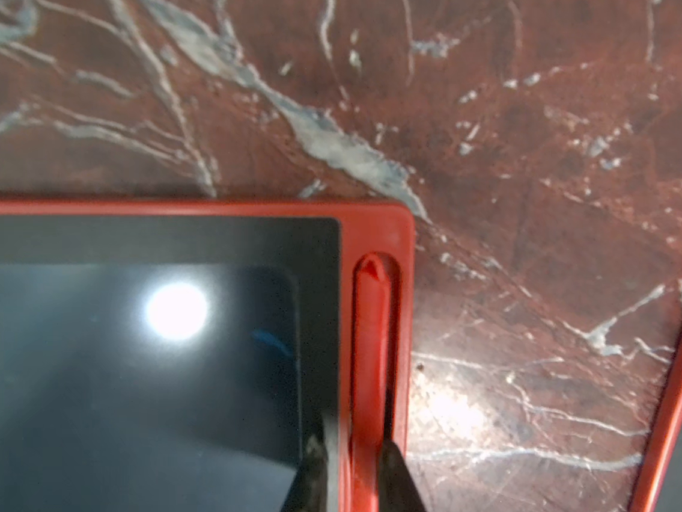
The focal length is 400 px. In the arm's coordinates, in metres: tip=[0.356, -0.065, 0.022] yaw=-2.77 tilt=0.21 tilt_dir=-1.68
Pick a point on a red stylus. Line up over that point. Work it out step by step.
Red stylus: pixel (370, 369)
Spot straight below the gripper: (349, 451)
Gap right in the image ≈ 0.005 m
Gap up in the image ≈ 0.022 m
Image right, in the arm's axes = (cos(yaw), sin(yaw)) = (cos(-2.77), sin(-2.77)) = (-0.932, -0.363)
Image up, in the arm's axes = (-sin(yaw), cos(yaw)) = (0.363, -0.932)
Move = gap right × image right + gap up × image up = 0.005 × (-0.932, -0.363) + 0.022 × (0.363, -0.932) = (0.003, -0.022) m
Target = tip + move = (0.356, -0.065) + (0.003, -0.022) = (0.359, -0.087) m
Distance to move = √(0.003² + (-0.022)²) = 0.022 m
Lined up to begin with (within 0.02 m)? 0.022 ≥ 0.02, so no
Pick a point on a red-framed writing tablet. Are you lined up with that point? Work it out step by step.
Red-framed writing tablet: pixel (23, 400)
Spot straight below the gripper: (349, 451)
Gap right in the image ≈ -0.071 m
Gap up in the image ≈ 0.017 m
Image right, in the arm's axes = (cos(yaw), sin(yaw)) = (cos(-2.77), sin(-2.77)) = (-0.932, -0.363)
Image up, in the arm's axes = (-sin(yaw), cos(yaw)) = (0.363, -0.932)
Move = gap right × image right + gap up × image up = -0.071 × (-0.932, -0.363) + 0.017 × (0.363, -0.932) = (0.072, 0.010) m
Target = tip + move = (0.356, -0.065) + (0.072, 0.010) = (0.428, -0.055) m
Distance to move = √(0.072² + 0.010²) = 0.073 m
Lined up (within 0.02 m)? 0.073 ≥ 0.02, so no
